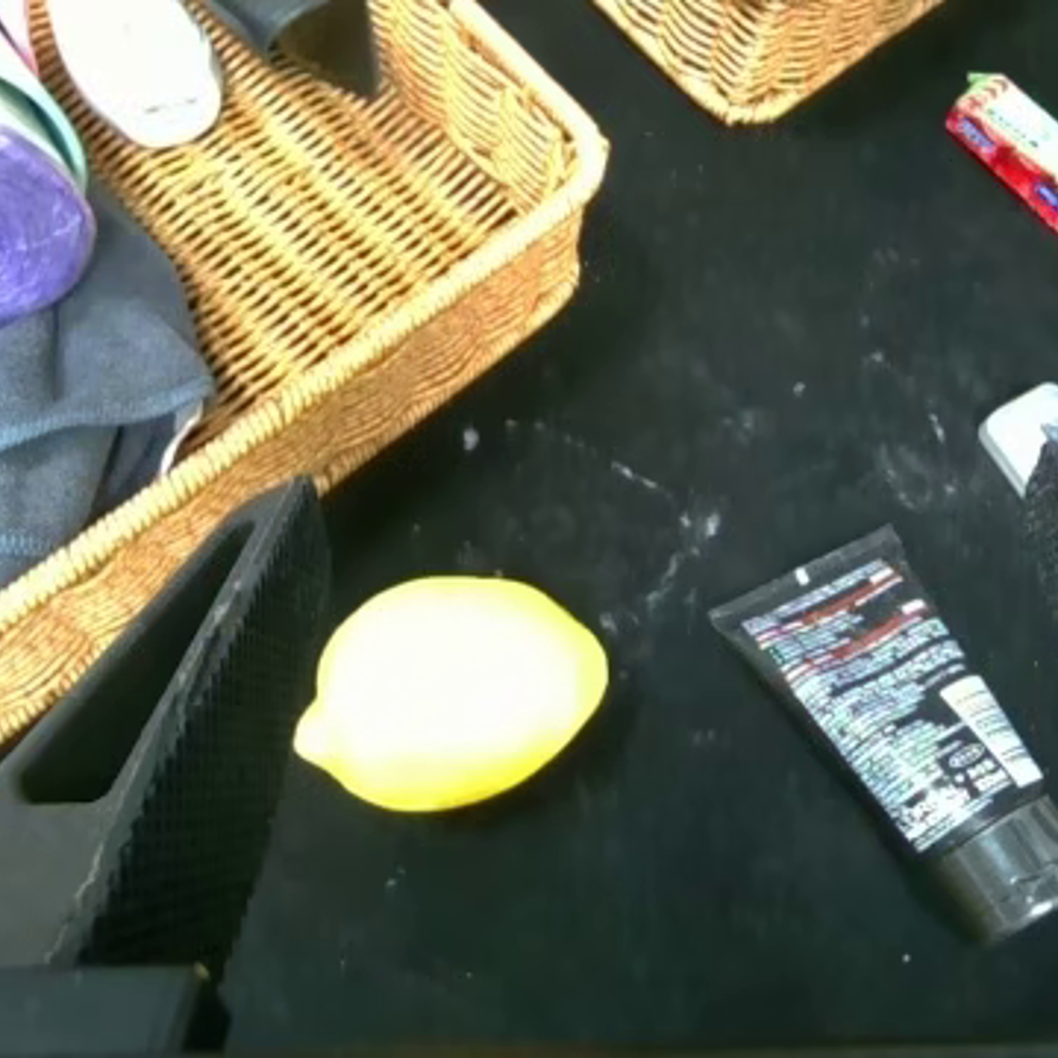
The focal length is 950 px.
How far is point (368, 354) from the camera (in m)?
0.270
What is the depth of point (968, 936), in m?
0.303
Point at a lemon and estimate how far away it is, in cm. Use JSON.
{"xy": [454, 689], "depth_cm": 25.5}
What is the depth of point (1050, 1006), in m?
0.299
